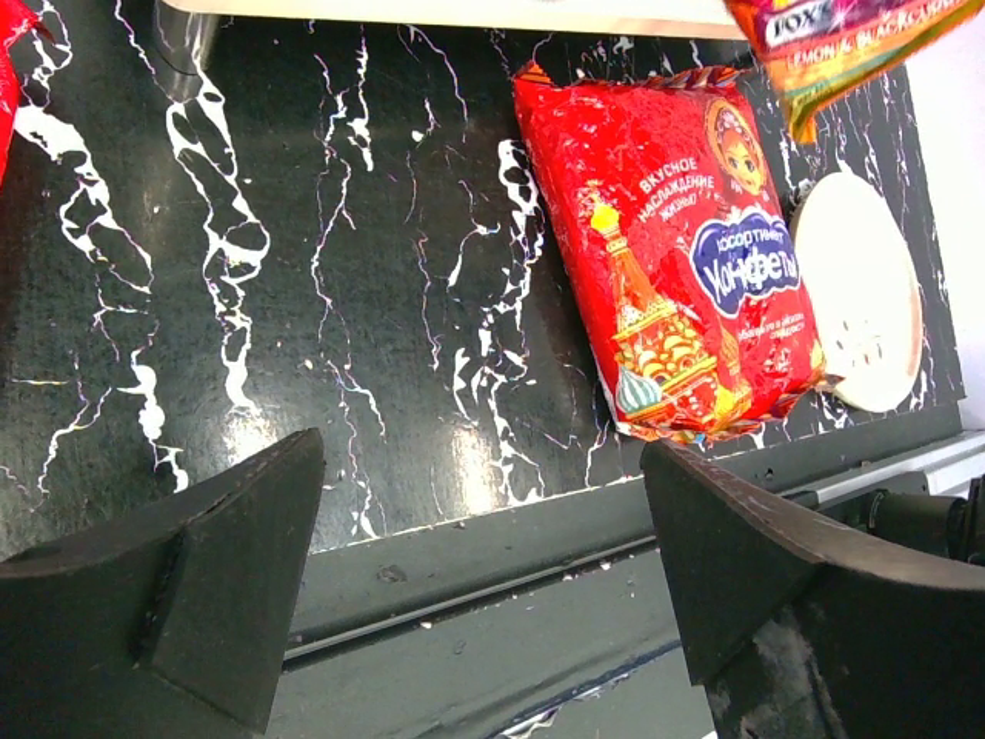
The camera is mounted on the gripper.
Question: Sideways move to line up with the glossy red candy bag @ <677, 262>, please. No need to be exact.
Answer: 103 mm to the right

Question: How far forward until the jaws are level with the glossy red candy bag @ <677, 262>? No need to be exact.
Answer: 184 mm

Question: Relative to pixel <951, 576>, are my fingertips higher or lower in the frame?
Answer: higher

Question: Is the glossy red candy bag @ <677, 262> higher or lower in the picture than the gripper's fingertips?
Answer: higher

